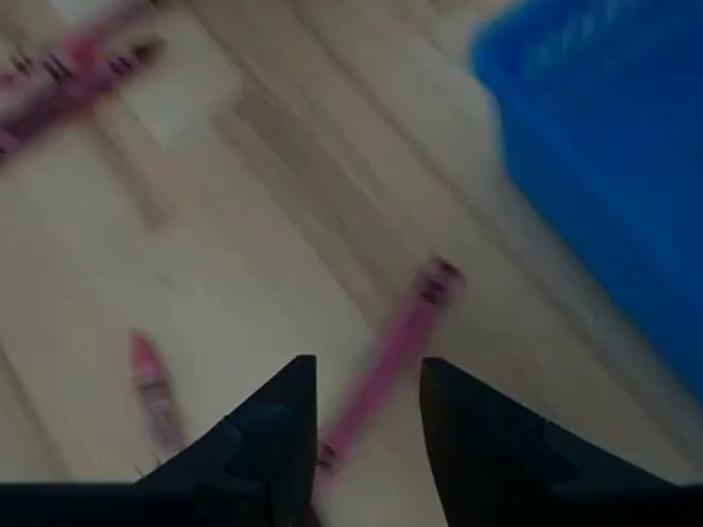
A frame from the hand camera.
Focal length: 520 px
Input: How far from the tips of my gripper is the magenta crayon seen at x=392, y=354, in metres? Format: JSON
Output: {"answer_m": 0.053}
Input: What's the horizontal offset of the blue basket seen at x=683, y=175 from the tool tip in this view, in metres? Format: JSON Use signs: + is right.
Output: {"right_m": 0.102}
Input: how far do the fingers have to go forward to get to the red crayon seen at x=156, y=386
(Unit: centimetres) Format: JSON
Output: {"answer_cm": 5.4}
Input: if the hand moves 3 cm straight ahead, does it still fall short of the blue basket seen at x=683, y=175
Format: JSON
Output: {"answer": true}
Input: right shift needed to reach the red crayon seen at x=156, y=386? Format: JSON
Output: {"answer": false}
